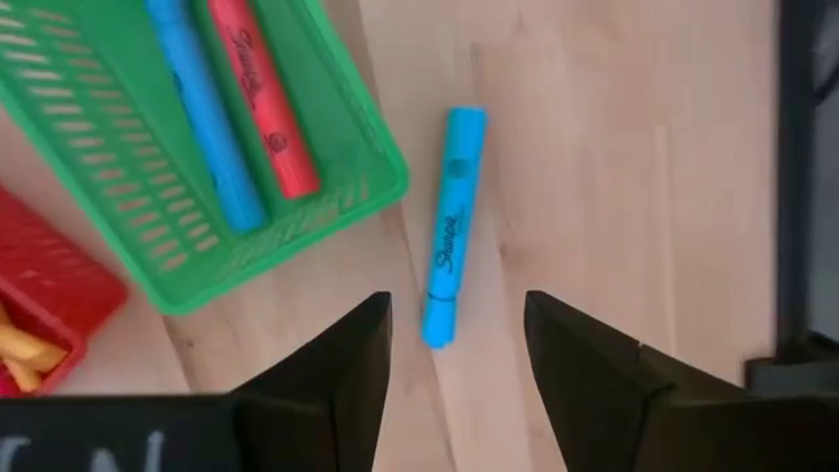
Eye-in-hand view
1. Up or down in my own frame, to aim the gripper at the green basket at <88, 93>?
up
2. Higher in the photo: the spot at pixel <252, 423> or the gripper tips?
the gripper tips
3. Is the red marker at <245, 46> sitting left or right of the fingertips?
left
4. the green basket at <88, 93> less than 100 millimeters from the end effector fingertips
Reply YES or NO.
NO
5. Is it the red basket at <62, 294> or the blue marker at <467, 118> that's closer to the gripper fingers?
the blue marker
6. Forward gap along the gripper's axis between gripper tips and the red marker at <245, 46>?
approximately 103 millimeters
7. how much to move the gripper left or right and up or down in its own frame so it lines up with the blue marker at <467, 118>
10 millimeters right, 41 millimeters up
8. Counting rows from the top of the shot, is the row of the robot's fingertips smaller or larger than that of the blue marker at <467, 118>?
larger
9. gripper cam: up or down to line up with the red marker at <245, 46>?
up
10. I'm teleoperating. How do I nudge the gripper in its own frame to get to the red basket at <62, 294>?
167 millimeters left, 29 millimeters down, 66 millimeters forward
